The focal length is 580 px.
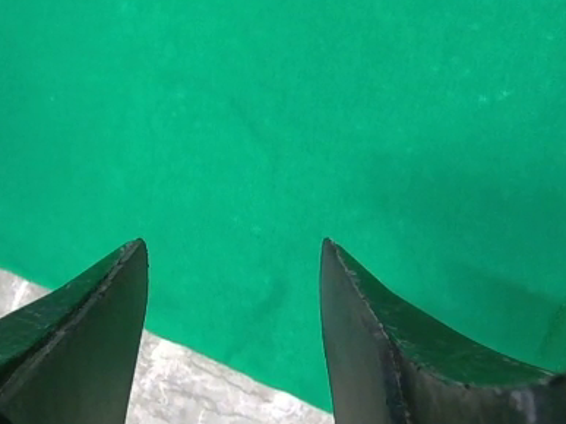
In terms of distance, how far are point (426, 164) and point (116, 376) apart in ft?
0.411

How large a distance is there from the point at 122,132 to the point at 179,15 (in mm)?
58

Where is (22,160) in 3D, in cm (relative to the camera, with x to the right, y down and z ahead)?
(-13.4, -2.7, 28.6)

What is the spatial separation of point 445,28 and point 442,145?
38mm

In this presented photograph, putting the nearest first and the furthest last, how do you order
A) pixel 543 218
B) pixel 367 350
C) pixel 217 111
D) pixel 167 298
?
pixel 367 350 < pixel 543 218 < pixel 217 111 < pixel 167 298

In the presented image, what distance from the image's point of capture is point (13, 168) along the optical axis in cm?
29.0

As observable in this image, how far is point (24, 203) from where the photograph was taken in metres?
0.290

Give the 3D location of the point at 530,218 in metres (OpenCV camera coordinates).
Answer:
(0.077, 0.002, 0.184)

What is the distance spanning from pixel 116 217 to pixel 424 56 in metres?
0.153

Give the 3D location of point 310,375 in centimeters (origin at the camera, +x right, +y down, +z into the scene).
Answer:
(1.0, 6.3, 22.7)

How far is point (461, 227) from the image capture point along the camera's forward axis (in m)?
0.194

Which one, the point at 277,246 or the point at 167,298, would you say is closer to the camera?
the point at 277,246

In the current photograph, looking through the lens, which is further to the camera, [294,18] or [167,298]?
[167,298]

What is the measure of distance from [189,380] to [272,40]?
0.492 feet

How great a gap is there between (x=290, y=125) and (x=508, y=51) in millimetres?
79

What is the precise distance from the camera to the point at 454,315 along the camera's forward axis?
19.9 cm

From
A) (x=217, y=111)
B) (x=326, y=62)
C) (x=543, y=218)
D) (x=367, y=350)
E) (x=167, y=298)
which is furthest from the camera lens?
(x=167, y=298)

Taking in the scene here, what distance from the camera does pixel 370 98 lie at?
20.2 cm

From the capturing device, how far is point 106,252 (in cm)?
26.8

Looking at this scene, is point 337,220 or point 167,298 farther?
point 167,298

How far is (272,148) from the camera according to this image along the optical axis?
0.727 feet

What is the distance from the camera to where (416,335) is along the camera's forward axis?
0.291 feet

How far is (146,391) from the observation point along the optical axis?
0.878ft
